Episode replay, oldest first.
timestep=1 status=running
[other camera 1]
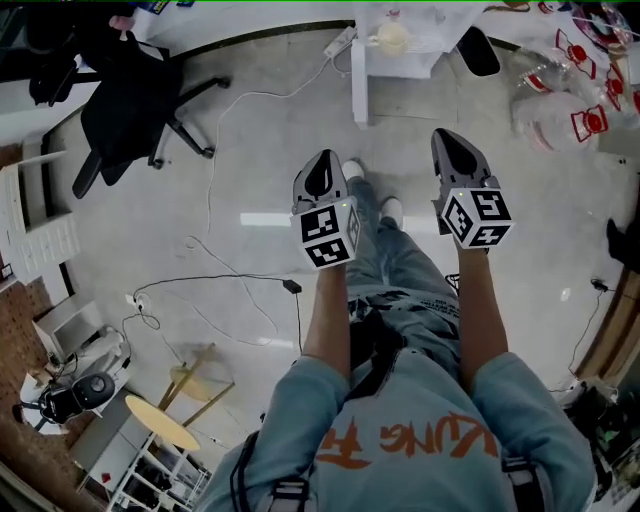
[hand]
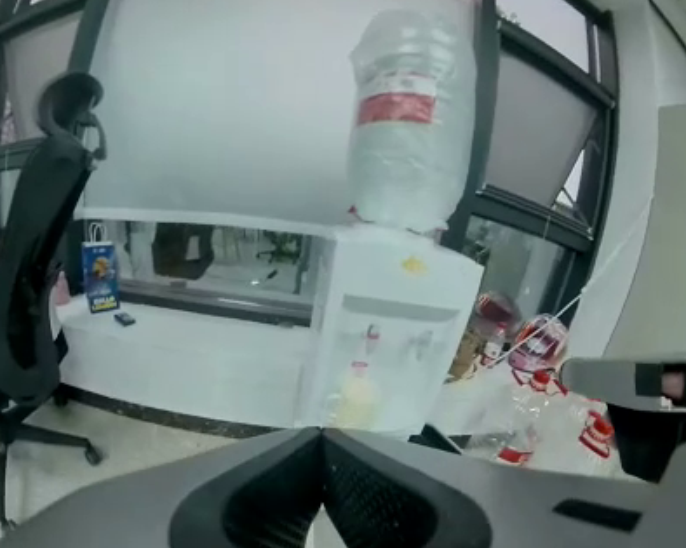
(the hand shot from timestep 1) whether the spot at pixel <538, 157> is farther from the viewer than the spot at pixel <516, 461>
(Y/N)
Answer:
Y
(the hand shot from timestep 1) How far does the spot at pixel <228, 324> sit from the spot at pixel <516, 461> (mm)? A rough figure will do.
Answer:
1214mm
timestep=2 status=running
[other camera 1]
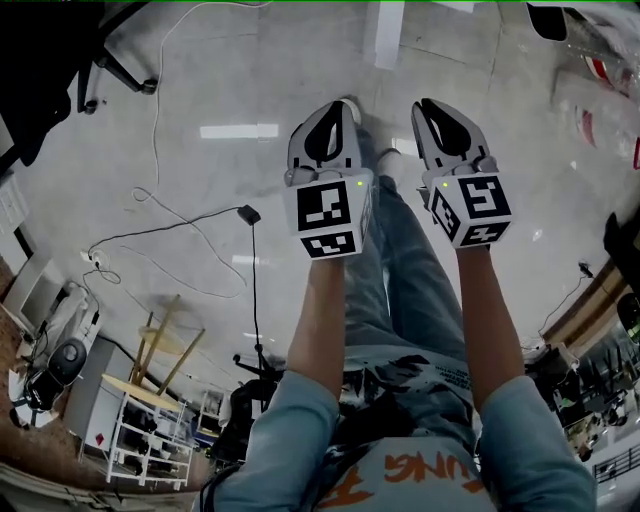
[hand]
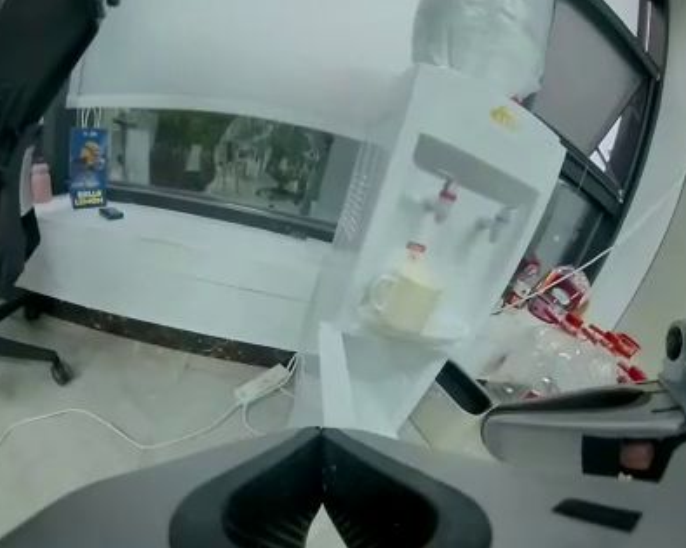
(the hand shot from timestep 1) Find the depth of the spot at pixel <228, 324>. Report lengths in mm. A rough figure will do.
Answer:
969mm
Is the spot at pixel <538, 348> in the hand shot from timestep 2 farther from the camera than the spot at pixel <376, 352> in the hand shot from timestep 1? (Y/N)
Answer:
Y
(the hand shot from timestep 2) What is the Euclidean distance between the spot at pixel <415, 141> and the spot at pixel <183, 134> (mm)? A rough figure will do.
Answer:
989mm
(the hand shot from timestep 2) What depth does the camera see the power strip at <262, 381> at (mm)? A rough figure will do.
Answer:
719mm
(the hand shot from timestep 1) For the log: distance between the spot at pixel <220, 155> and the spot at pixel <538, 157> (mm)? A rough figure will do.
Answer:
1477mm
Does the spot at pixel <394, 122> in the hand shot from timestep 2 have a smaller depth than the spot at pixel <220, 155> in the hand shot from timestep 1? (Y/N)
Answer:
Y
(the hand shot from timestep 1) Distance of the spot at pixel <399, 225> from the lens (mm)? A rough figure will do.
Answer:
512mm
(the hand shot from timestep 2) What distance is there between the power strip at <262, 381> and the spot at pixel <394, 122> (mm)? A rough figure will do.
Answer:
723mm
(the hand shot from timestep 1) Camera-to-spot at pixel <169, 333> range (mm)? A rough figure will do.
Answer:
814mm
